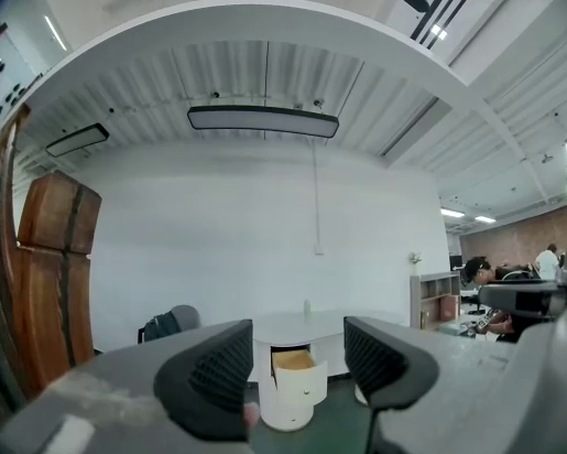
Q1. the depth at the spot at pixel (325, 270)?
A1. roughly 1.46 m

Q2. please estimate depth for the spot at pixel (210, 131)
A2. roughly 1.61 m

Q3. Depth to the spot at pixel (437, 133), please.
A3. roughly 1.15 m

